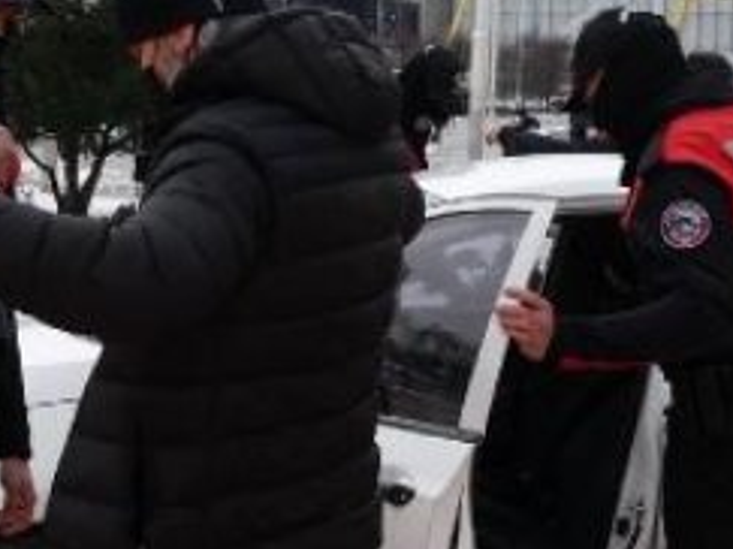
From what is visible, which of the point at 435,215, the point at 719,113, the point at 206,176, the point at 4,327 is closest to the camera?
the point at 206,176

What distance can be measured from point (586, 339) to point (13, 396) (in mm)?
1165

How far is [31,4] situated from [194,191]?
1027mm

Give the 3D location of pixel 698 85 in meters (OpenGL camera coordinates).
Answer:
(0.68, 0.39, -4.13)

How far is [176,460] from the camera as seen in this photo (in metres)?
2.43

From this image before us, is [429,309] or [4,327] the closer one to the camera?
[4,327]

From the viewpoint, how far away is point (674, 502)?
4.13 metres

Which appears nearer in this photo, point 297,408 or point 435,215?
point 297,408

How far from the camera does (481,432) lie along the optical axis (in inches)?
168

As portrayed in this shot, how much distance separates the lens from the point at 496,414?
4.95m

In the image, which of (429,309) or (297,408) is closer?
(297,408)

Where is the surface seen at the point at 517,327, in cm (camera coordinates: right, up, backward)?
(30, -11, -393)

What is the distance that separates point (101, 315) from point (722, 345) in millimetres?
1895

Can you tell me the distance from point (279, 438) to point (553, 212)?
227cm

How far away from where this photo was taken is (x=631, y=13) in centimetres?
426

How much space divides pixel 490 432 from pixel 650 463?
22.8 inches

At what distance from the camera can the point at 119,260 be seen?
7.53ft

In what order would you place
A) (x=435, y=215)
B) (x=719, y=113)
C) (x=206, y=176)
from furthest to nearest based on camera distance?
(x=435, y=215) → (x=719, y=113) → (x=206, y=176)

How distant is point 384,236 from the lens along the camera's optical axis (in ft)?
8.42

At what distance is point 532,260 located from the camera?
4.59 m

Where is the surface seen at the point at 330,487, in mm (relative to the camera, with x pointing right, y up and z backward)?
(-47, -278, -2556)

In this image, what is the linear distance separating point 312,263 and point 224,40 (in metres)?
0.31

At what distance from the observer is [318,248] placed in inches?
96.4
